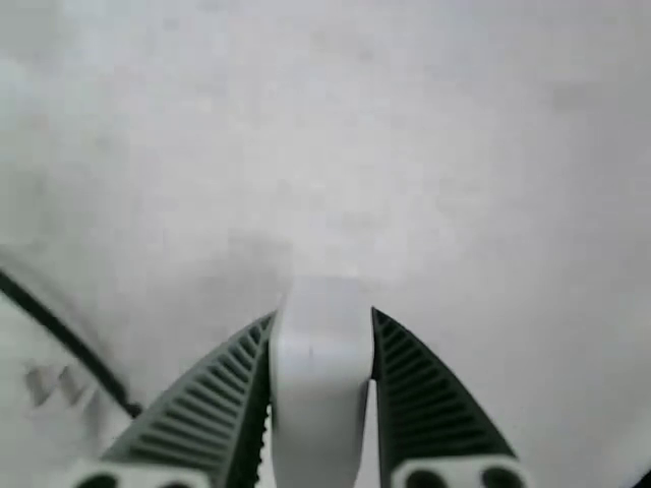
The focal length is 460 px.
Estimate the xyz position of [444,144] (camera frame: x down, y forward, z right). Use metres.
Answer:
(-0.028, 0.138, 0.038)

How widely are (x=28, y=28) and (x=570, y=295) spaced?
188 millimetres

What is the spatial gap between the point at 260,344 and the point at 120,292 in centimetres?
7.6

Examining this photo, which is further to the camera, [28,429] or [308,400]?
[28,429]

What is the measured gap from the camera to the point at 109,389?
7.24 inches

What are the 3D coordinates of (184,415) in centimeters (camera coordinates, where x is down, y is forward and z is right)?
(3.4, 8.9, -2.5)

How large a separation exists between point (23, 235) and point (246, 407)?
104 mm

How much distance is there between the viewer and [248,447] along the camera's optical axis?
8.8cm

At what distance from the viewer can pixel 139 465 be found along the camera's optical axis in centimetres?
7.8

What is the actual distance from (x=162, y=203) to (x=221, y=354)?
0.061m

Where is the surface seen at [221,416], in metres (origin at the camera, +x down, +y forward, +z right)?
(0.034, 0.089, -0.018)

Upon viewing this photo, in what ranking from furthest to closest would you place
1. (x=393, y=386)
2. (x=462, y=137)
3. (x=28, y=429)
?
(x=28, y=429), (x=462, y=137), (x=393, y=386)

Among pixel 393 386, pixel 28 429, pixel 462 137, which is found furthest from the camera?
pixel 28 429

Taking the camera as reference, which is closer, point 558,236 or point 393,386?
point 393,386

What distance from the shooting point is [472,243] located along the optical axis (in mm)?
156

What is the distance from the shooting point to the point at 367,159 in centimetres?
14.0

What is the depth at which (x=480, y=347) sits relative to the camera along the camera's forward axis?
0.180m

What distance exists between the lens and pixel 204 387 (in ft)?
0.311

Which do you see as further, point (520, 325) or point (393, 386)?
point (520, 325)

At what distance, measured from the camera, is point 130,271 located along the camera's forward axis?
0.158 meters

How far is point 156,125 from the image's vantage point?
13.2cm

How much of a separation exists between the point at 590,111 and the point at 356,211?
0.073 meters
